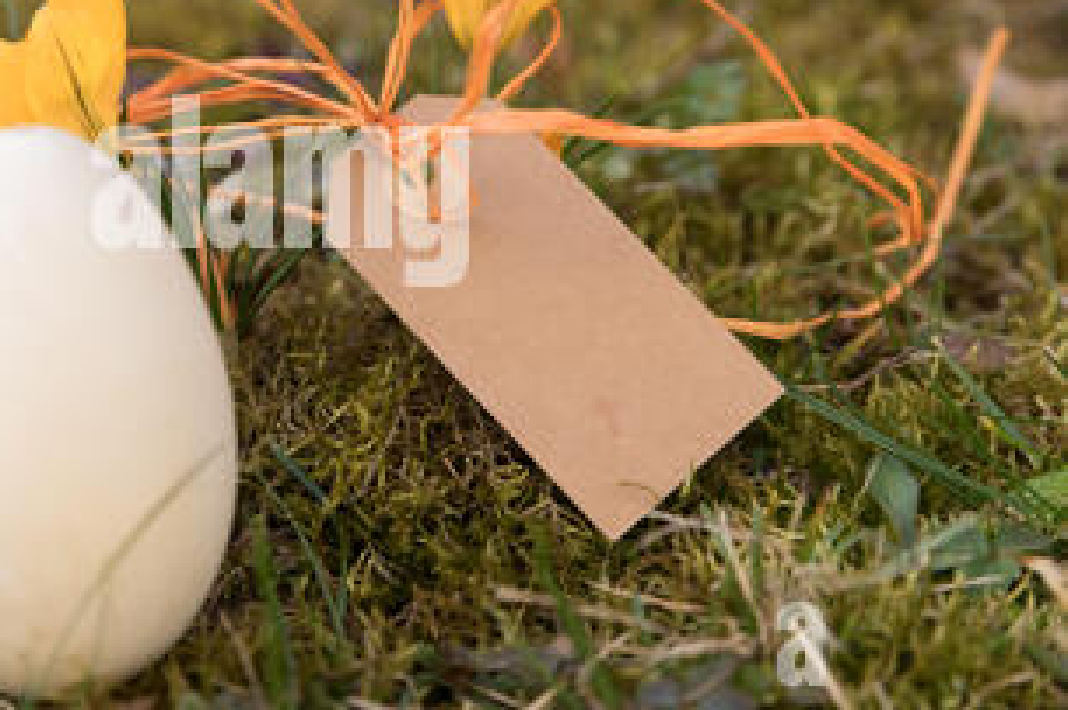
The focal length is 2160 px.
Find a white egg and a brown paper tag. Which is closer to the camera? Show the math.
White egg: at (36, 424), depth: about 29.6 cm
Brown paper tag: at (558, 323), depth: about 33.9 cm
Compare the depths: 29.6 < 33.9
Closer to the camera: white egg
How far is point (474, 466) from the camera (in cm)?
34.8
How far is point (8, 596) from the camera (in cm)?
30.2
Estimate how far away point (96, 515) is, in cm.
29.9
